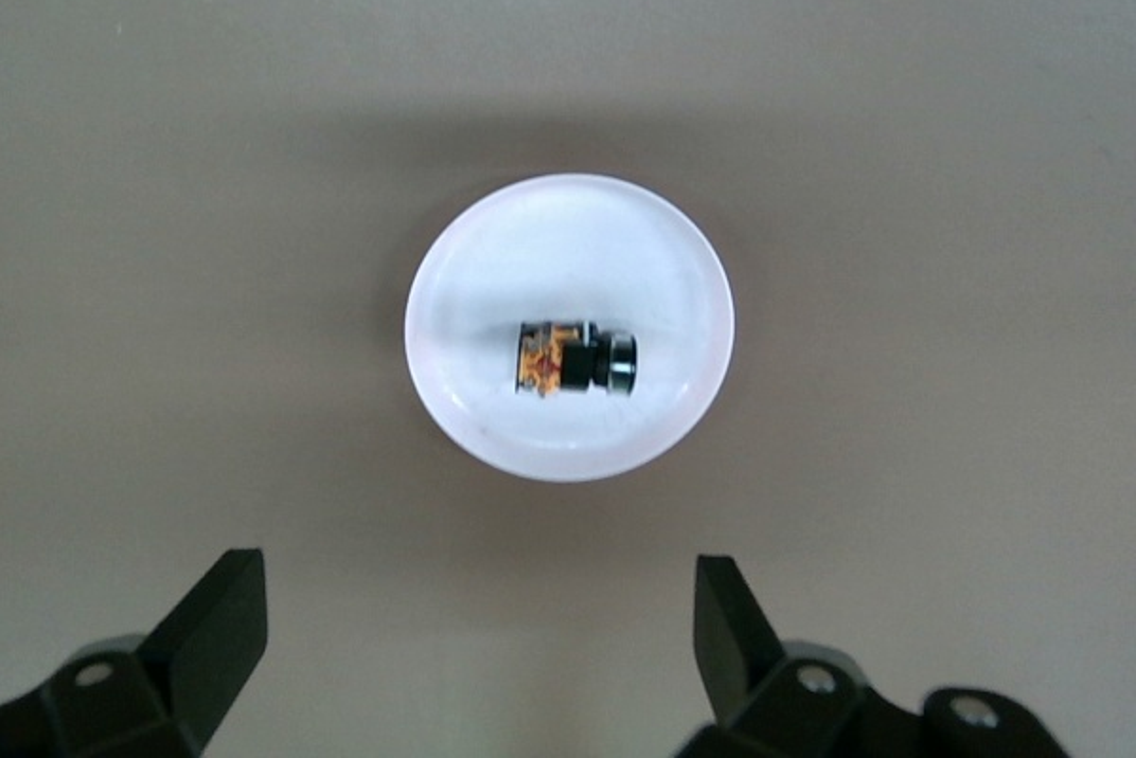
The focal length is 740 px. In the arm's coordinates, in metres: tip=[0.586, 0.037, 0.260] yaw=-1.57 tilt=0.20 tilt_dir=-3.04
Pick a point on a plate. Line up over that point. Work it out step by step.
Plate: pixel (550, 237)
Where the gripper would land: (500, 265)
Error right in the image ≈ 0.028 m
Error up in the image ≈ 0.015 m
Image right, in the arm's axes = (cos(yaw), sin(yaw)) = (cos(-1.57), sin(-1.57)) = (0.001, -1.000)
Image up, in the arm's axes = (-sin(yaw), cos(yaw)) = (1.000, 0.001)
Move = error right × image right + error up × image up = 0.028 × (0.001, -1.000) + 0.015 × (1.000, 0.001) = (0.015, -0.028) m
Target = tip + move = (0.586, 0.037) + (0.015, -0.028) = (0.601, 0.009) m
Length of the move = √(0.015² + (-0.028)²) = 0.032 m
Lined up before moving (within 0.02 m)? 0.032 ≥ 0.02, so no
